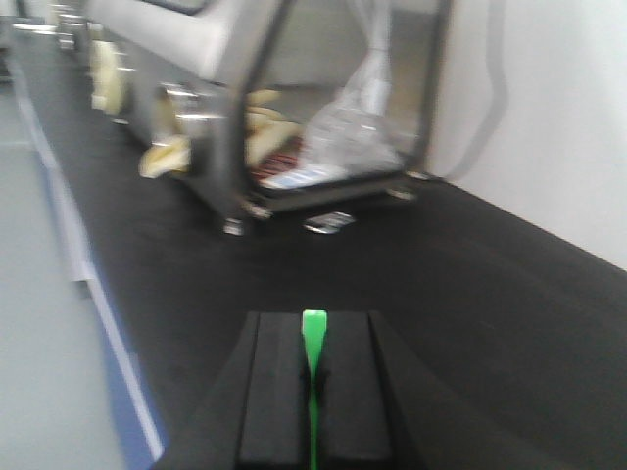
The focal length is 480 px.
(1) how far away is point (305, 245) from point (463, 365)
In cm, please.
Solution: Roughly 28.8 cm in a straight line.
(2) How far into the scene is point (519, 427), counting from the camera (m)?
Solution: Estimated at 0.446 m.
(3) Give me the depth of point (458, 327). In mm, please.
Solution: Maybe 571 mm.
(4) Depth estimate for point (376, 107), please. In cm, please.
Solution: I'd say 79.0 cm.
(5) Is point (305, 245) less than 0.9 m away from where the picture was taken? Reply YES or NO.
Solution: YES
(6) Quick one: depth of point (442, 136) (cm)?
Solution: Maybe 96.8 cm.
